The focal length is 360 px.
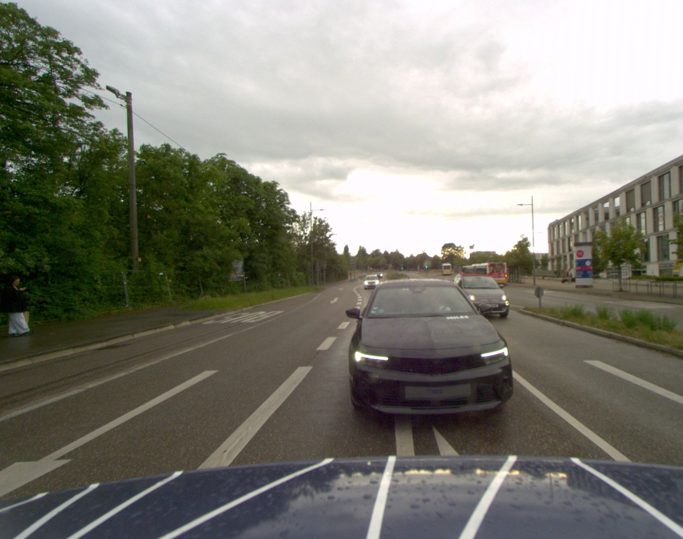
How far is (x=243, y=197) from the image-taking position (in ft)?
114

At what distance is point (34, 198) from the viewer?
14.0 metres

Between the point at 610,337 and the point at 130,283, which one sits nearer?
the point at 610,337

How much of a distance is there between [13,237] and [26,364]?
7449 mm

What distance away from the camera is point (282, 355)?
8103 millimetres

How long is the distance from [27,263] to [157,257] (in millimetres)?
11978

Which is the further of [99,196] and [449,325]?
[99,196]

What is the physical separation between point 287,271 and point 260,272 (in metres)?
10.9

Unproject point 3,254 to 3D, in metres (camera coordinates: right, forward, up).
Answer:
(-10.85, 13.55, 0.45)

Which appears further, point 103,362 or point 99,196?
point 99,196

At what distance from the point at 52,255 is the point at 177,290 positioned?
8.85 meters

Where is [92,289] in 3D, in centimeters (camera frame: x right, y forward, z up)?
(-1048, 1717, -90)

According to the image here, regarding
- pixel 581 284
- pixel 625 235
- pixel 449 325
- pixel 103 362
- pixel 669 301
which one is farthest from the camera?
pixel 581 284

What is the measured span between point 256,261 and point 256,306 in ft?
47.5

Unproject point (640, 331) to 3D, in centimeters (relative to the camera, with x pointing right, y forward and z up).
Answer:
(737, 772, -153)

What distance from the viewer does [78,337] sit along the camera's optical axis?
38.6 feet

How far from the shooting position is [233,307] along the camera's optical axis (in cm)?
1923

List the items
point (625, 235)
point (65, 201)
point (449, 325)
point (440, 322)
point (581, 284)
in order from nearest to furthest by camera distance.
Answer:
point (449, 325)
point (440, 322)
point (65, 201)
point (625, 235)
point (581, 284)

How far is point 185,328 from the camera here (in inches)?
559

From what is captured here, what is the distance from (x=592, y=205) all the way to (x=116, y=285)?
243 ft

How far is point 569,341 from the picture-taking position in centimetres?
774

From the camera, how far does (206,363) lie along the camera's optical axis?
25.9 ft

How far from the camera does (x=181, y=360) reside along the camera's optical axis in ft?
27.7
